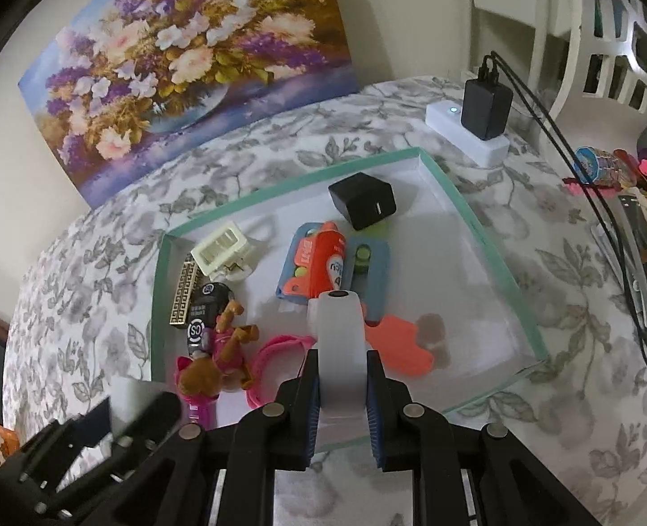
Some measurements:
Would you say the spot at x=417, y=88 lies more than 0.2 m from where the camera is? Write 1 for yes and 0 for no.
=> 1
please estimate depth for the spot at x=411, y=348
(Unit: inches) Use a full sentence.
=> The spot at x=411, y=348 sits 6.5 in from the camera.
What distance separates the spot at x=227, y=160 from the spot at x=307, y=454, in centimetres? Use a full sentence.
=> distance from the spot at x=227, y=160 to the spot at x=307, y=454 is roughly 38.5 cm
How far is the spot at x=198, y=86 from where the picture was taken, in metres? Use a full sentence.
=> The camera sees the spot at x=198, y=86 at a depth of 0.345 m.
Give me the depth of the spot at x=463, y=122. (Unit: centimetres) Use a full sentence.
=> The estimated depth of the spot at x=463, y=122 from the camera is 26.1 cm.
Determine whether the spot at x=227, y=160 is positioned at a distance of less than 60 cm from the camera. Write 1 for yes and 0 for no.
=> 1
